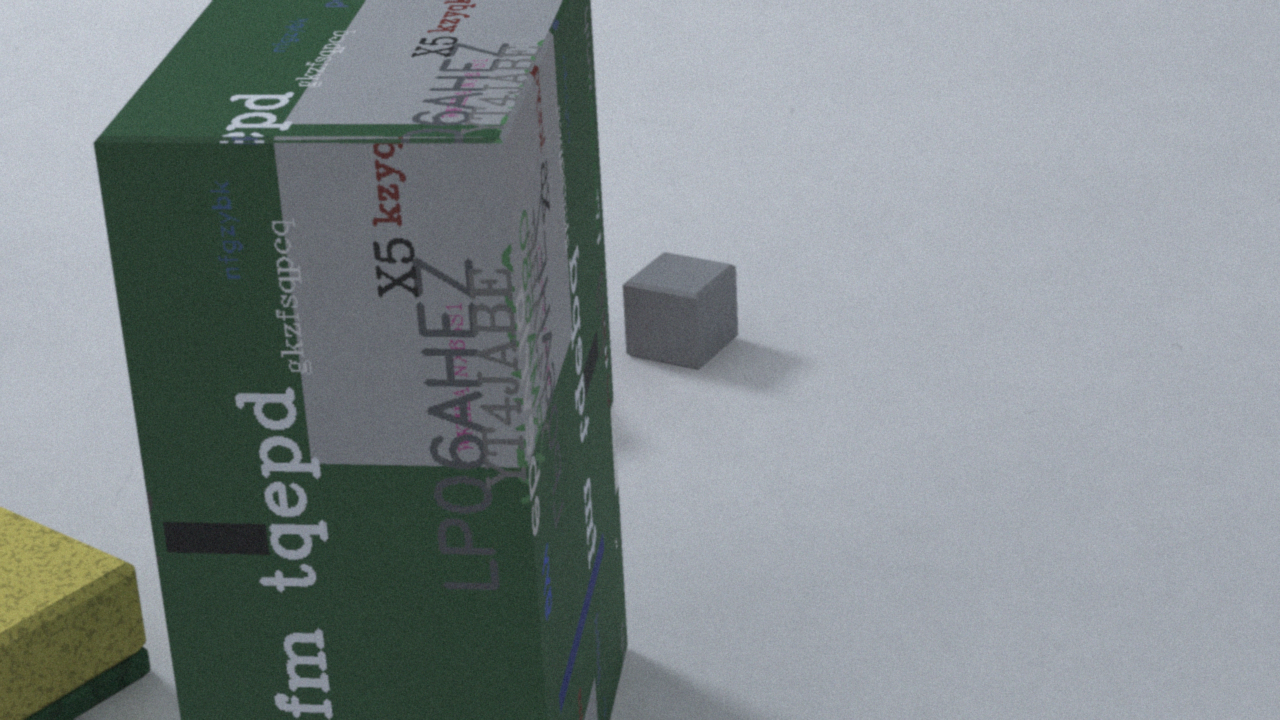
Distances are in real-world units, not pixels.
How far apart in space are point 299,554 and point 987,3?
53.7 centimetres

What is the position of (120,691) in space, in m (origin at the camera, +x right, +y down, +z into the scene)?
(-0.110, 0.070, 0.547)

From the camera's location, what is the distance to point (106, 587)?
1.756ft

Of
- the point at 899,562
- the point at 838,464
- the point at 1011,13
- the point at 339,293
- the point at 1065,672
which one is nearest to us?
the point at 339,293

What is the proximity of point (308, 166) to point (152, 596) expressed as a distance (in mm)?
201

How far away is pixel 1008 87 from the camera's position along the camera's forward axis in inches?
33.22

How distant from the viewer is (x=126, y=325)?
0.425 meters

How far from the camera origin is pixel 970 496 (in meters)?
0.605

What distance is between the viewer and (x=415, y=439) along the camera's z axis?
0.428 m

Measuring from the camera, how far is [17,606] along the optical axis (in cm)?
52.7

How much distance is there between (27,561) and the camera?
543mm

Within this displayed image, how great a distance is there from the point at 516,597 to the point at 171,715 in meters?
0.129

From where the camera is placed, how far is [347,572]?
441mm

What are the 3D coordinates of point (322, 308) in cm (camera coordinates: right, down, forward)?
(-5.2, -0.8, 41.9)

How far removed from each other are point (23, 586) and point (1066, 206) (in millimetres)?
348

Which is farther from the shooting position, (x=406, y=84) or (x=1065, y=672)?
(x=1065, y=672)

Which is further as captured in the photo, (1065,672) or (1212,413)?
(1212,413)

